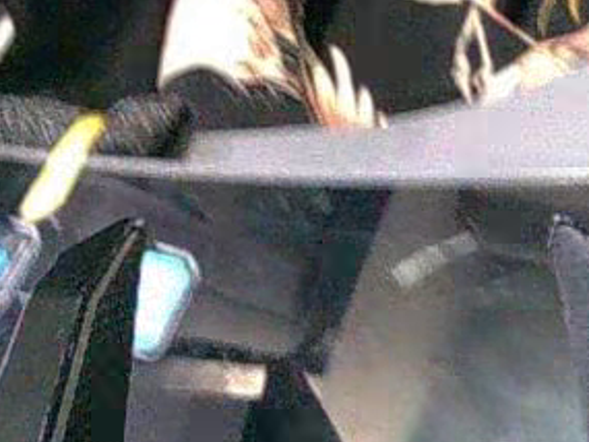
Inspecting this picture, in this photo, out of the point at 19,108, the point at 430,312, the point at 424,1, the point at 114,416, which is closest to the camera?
the point at 114,416

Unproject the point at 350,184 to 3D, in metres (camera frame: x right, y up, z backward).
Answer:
(0.010, 0.006, -0.147)

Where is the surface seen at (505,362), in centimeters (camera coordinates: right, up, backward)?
(3.0, -2.0, -12.1)

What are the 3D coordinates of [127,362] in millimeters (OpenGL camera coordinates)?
(-19, -16, -98)

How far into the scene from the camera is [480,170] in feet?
0.456

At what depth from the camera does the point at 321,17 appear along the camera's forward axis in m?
0.311

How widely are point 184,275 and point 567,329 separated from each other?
66 mm

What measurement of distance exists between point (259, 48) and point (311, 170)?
0.134 m

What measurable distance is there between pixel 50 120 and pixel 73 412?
124mm

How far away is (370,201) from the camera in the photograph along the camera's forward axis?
0.143 m

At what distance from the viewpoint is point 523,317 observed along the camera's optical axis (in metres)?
0.123

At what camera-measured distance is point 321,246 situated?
0.142 meters

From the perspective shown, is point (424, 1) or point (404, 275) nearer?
point (404, 275)

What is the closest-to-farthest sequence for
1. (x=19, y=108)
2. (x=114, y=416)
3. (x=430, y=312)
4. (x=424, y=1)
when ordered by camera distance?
(x=114, y=416)
(x=430, y=312)
(x=19, y=108)
(x=424, y=1)

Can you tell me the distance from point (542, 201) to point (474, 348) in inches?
1.01

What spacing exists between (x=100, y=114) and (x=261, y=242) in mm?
60

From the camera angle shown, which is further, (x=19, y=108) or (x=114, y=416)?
(x=19, y=108)

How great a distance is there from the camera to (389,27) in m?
0.295

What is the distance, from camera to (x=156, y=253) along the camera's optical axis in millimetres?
157

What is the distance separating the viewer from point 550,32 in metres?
0.271

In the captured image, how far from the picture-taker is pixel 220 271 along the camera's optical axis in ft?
0.488

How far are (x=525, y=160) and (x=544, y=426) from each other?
0.043m
